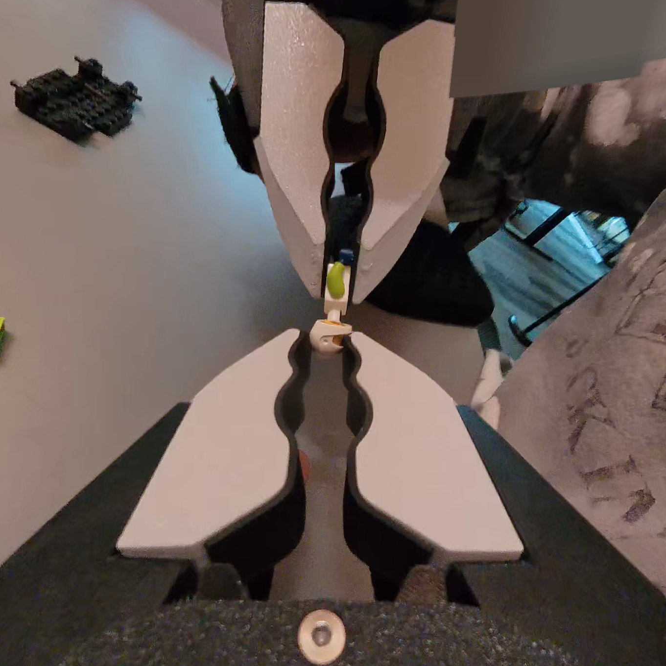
**Question:** Distance of the point at (310, 319) from the lens, in mm?
**Answer:** 260

**Question:** Distance of the point at (55, 487) from the lens, in mm?
**Answer:** 133

**Question:** Distance of the point at (236, 441) from the lens, in mm?
**Answer:** 81

**Question:** Distance of the point at (496, 148) from the lens, in mm?
**Answer:** 340

